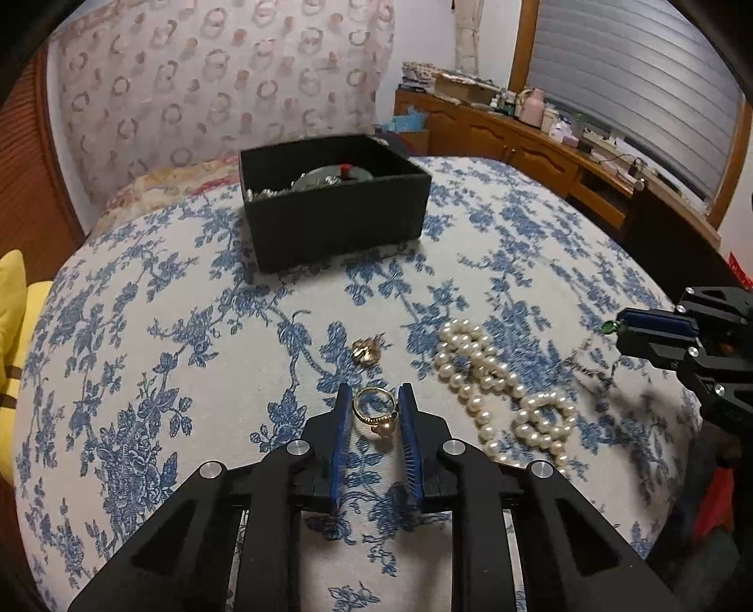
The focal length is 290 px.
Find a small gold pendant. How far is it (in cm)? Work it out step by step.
Location: (365, 351)
Opposite edges: (351, 354), (380, 351)
Span in pixels = √((380 − 351)² + (354 − 351)²) = 29 px
Real span ≈ 1.6 cm
Distance from the camera = focal length × real span / span in pixels = 290 × 1.6 / 29 = 16.0 cm
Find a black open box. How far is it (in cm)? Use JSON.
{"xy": [334, 198], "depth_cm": 16.6}
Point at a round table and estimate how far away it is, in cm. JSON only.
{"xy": [141, 330], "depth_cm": 14.8}
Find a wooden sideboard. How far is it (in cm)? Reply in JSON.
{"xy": [541, 151], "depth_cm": 103.3}
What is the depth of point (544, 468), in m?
0.064
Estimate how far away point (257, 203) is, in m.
0.146
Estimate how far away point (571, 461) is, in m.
0.117
